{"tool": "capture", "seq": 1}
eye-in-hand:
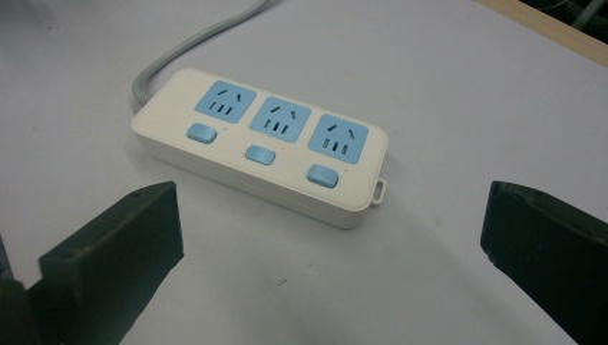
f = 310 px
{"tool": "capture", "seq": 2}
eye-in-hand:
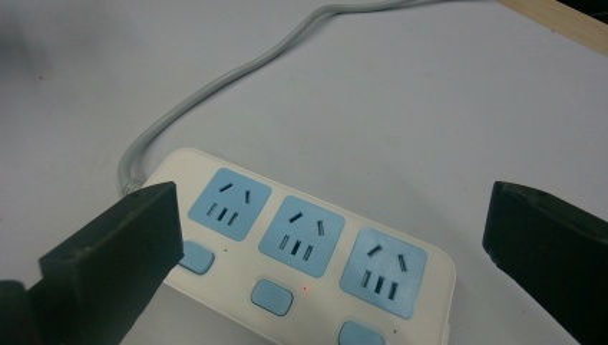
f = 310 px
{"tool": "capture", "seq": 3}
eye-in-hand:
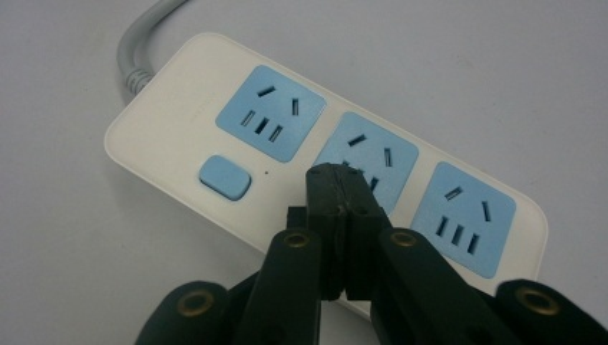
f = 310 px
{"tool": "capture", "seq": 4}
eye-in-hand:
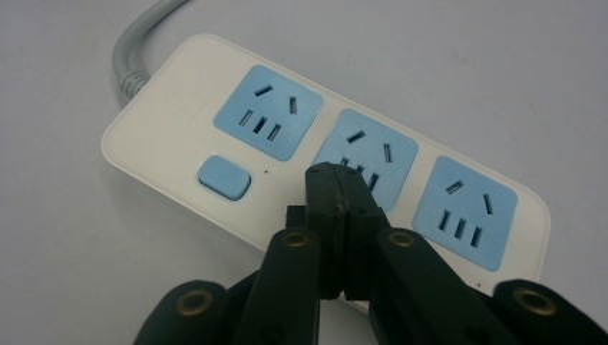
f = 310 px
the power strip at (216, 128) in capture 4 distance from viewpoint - 120 mm
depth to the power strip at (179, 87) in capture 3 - 126 mm
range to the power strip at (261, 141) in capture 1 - 201 mm
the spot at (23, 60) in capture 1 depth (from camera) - 272 mm
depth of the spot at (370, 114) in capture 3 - 127 mm
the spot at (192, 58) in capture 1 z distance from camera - 287 mm
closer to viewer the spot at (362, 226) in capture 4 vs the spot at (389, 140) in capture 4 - the spot at (362, 226) in capture 4
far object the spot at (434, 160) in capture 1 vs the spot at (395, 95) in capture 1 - the spot at (395, 95) in capture 1
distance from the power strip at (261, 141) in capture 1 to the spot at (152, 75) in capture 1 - 142 mm
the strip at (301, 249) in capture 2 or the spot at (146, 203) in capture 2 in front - the spot at (146, 203) in capture 2
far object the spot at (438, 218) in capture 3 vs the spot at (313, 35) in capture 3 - the spot at (313, 35) in capture 3
